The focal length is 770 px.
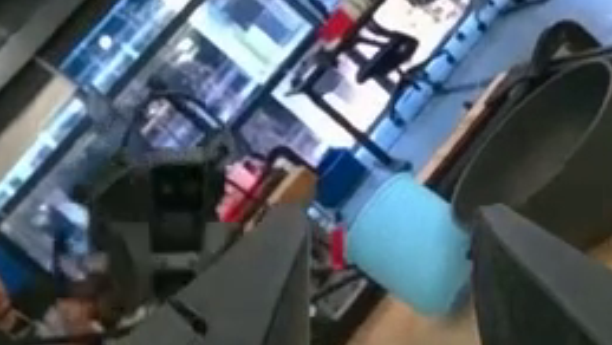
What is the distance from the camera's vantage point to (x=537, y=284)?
8.3 centimetres

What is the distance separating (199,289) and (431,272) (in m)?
0.522

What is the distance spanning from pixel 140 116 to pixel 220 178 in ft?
11.958

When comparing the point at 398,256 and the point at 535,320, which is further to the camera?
the point at 398,256

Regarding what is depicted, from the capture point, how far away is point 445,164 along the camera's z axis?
0.849 meters

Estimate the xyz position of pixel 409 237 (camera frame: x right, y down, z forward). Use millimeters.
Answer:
(80, 49, 591)

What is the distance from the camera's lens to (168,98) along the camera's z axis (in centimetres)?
414.4

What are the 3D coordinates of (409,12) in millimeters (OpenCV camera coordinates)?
(575, -881, 4176)

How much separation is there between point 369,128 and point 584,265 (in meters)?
4.135

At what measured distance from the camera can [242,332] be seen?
0.231 feet

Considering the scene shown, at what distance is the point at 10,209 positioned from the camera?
413.2 centimetres

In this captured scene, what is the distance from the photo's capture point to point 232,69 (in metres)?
4.151

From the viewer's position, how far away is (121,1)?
411.9 cm

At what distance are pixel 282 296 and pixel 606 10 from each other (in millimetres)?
3814

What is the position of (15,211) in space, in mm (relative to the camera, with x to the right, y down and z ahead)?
(-1526, 199, 4131)

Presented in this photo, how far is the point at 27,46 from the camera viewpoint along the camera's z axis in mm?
4108

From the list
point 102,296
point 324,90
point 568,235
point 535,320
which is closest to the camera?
point 535,320

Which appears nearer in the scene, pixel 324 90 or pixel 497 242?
pixel 497 242

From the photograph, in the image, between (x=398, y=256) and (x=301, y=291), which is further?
(x=398, y=256)

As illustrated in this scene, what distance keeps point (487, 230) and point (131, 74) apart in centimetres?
419.1

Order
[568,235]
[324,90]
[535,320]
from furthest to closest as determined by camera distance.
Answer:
[324,90]
[568,235]
[535,320]

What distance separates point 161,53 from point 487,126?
3496mm

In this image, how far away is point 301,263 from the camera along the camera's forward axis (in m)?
0.088
